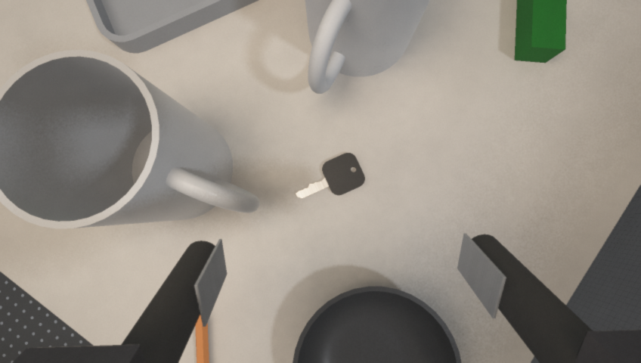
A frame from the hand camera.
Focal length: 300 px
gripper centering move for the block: 146 millimetres right, 87 millimetres up
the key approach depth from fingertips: 108 millimetres
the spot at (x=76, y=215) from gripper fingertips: 129 millimetres
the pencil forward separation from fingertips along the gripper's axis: 57 millimetres
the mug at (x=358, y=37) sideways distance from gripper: 16 millimetres right
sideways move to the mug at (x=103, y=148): 143 millimetres left
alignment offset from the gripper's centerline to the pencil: 87 millimetres left, 109 millimetres down
